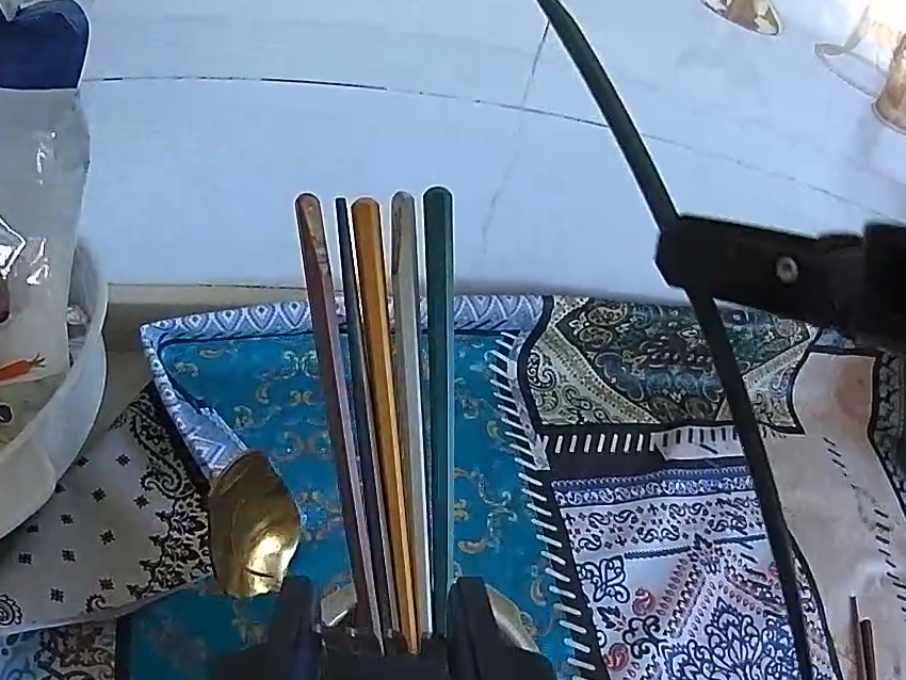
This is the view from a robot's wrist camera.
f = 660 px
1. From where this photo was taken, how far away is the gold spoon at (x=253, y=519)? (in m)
0.167 metres
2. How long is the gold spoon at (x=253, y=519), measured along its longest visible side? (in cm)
3.9 centimetres
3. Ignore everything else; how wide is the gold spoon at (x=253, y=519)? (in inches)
1.0 inches
